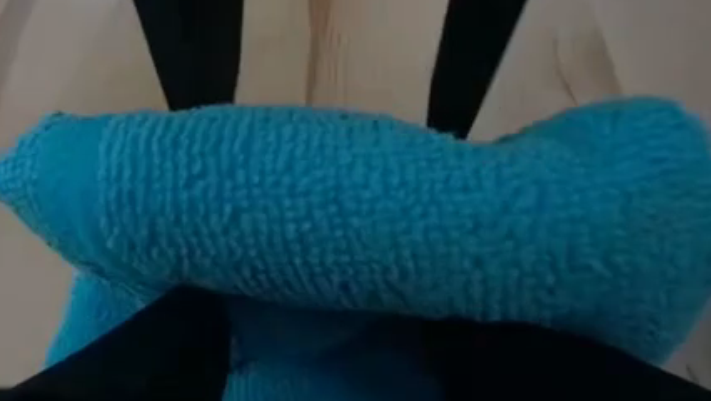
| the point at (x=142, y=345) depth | 67 mm |
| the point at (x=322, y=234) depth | 74 mm |
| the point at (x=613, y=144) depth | 82 mm |
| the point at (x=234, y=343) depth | 103 mm |
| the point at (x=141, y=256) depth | 77 mm |
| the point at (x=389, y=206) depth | 75 mm |
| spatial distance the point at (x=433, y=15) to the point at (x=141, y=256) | 146 mm |
